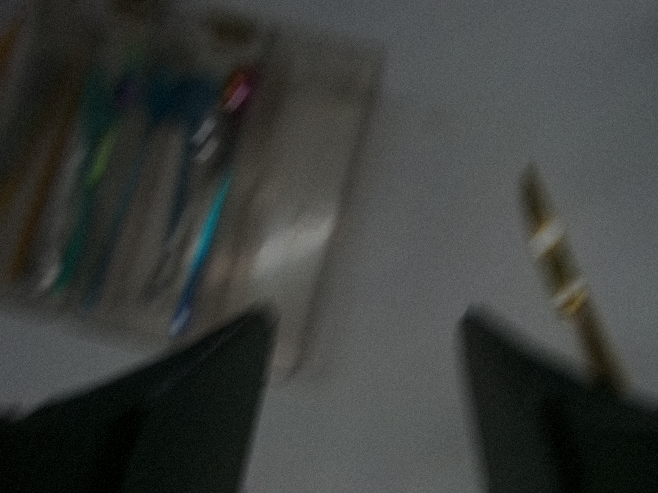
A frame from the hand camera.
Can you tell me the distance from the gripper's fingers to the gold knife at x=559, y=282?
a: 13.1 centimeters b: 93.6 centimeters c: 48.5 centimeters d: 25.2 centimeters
d

